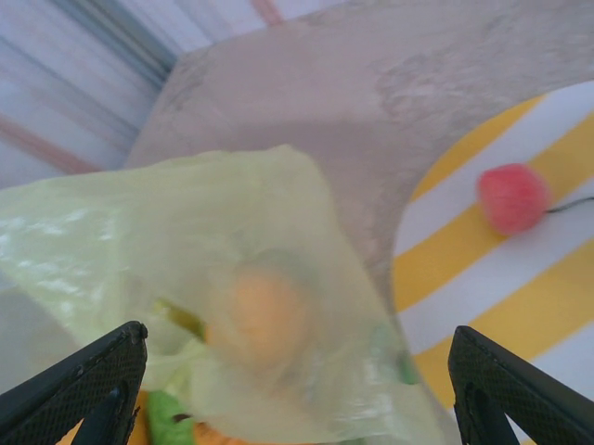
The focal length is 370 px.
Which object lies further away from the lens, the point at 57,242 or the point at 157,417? the point at 157,417
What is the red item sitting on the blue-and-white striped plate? The plate's stripes are yellow and white, not blue and white, and the item on it is a small, round, red object with a thin dark stem.
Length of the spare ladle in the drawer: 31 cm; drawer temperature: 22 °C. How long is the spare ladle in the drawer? 31 cm
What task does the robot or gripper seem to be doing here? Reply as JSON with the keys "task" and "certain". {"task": "handling a pale, see-through cloth or sheet that covers some colourful items", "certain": false}
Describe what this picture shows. Two dark gripper fingers are near a pale, see-through sheet draped over orange and green items, beside a yellow-and-white striped plate holding a small red object on a greyish surface.
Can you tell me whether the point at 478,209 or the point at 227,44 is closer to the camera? the point at 478,209
